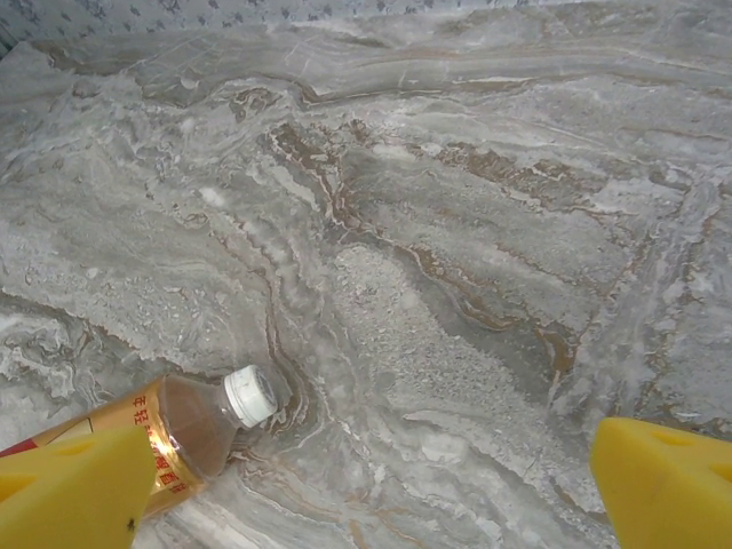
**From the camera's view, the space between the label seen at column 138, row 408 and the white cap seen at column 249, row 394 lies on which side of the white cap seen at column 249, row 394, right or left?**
left

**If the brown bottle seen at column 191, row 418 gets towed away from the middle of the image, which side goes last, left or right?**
right

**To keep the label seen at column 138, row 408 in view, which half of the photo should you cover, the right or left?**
right

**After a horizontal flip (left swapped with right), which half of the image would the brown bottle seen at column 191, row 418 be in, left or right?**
right

